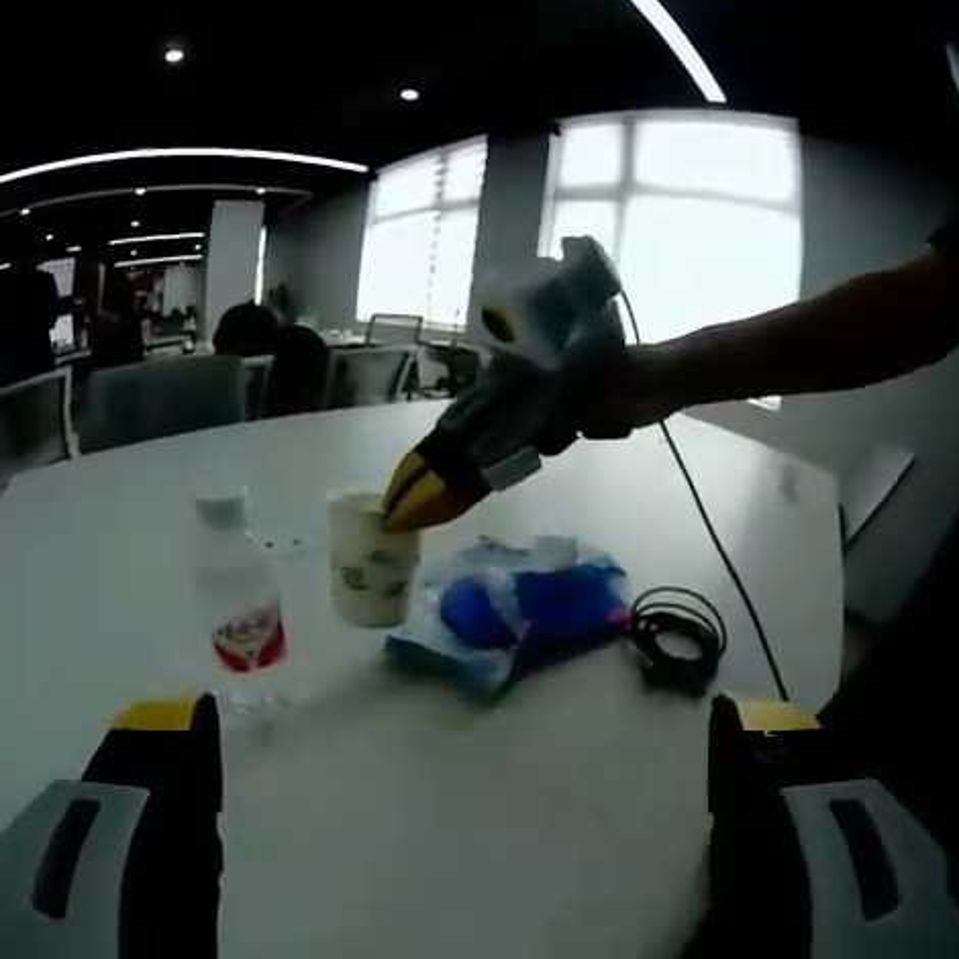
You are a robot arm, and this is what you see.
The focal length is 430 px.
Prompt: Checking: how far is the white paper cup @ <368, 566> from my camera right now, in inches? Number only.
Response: 10.7

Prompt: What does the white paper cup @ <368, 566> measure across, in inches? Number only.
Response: 2.3

